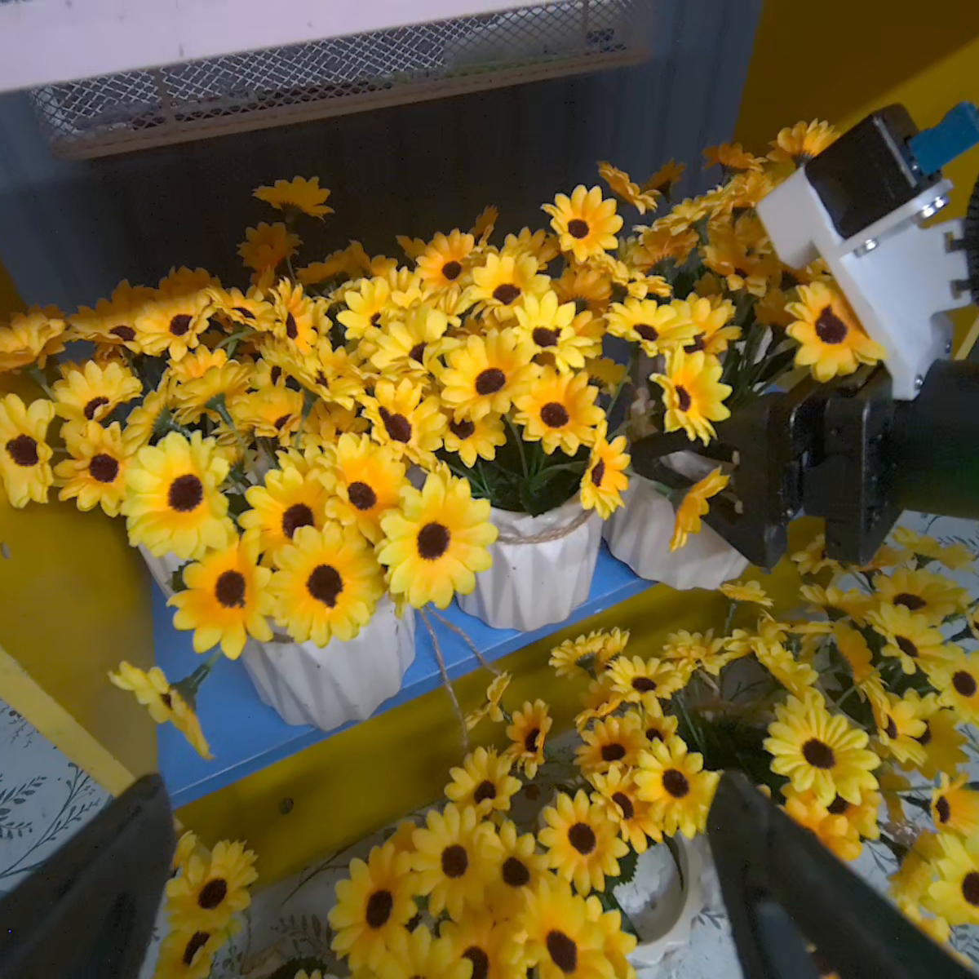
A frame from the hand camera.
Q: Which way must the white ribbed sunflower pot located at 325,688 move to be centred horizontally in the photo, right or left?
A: Right.
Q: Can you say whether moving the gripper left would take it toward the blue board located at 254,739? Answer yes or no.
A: Yes.
